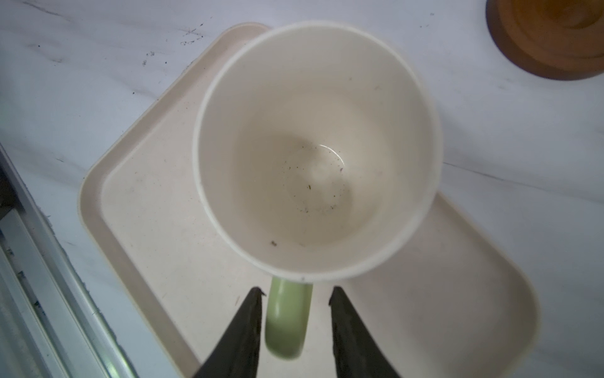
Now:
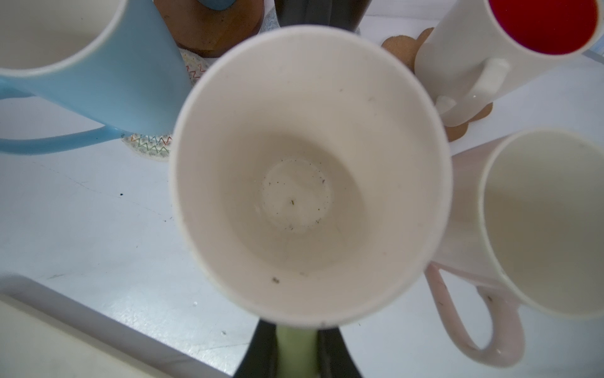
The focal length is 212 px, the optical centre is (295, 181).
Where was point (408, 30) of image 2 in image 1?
out of view
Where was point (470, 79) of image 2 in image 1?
out of view
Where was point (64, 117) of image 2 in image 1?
out of view
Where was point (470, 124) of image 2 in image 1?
out of view
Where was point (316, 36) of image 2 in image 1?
moved
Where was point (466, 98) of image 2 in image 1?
out of view
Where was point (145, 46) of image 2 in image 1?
out of view
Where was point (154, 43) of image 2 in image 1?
out of view
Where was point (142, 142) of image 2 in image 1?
out of view
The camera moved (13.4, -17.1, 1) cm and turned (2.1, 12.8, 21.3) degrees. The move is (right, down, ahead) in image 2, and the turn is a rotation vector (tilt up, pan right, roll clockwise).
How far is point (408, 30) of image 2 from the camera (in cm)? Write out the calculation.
In image 1: out of view, so can't triangulate
Estimated depth: about 23.4 cm
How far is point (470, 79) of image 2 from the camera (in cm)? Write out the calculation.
In image 1: out of view, so can't triangulate
Estimated depth: about 16.4 cm
